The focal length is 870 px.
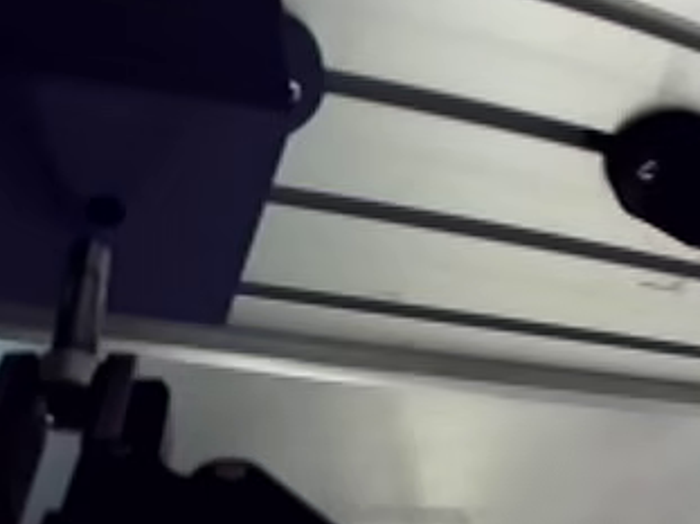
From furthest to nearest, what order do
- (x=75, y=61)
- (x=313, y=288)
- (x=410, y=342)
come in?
(x=410, y=342) → (x=313, y=288) → (x=75, y=61)

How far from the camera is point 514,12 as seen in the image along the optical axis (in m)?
0.25

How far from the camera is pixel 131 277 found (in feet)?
0.70

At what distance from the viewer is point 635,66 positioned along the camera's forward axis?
26.6cm

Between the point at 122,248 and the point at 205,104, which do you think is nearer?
the point at 205,104

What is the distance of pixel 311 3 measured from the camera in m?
0.24

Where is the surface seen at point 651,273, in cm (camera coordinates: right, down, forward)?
(12.6, 0.4, 34.5)

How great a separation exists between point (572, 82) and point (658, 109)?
0.04 m

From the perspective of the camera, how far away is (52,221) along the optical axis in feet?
0.64

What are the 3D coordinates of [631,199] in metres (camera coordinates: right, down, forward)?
(0.100, -0.023, 0.294)

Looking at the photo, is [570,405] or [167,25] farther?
[570,405]

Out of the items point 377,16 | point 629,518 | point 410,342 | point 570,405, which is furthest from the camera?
point 629,518

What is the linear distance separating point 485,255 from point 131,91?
183mm

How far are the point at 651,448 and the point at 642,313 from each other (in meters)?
0.11

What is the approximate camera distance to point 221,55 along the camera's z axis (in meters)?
0.19

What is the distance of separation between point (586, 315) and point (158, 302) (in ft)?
0.68

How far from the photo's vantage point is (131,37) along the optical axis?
7.29 inches

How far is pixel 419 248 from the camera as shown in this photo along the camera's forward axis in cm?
32.2

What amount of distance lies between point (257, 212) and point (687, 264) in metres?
0.22

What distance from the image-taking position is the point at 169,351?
13.20 inches

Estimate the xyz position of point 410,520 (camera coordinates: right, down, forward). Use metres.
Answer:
(0.036, 0.143, 0.465)

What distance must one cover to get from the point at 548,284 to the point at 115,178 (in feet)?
0.67
